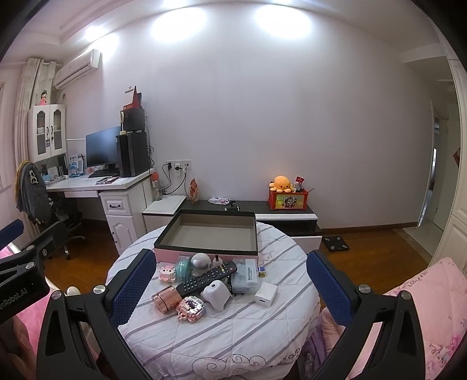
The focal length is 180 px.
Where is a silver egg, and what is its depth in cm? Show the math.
Position in the image: (200, 260)
Edge pixels: (190, 261), (211, 261)
Size in the image = 211 − 190 = 21 px
Real size ≈ 4.9 cm
Depth = focal length × real size ÷ size in the image = 180 × 4.9 ÷ 21 = 42.0 cm
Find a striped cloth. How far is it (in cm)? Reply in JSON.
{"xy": [222, 336], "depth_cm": 26.3}
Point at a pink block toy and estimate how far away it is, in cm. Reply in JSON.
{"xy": [191, 307], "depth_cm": 31.4}
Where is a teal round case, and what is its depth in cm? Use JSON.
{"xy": [184, 269], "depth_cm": 40.3}
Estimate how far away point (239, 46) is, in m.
1.226
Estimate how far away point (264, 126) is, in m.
1.495
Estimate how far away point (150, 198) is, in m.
1.572
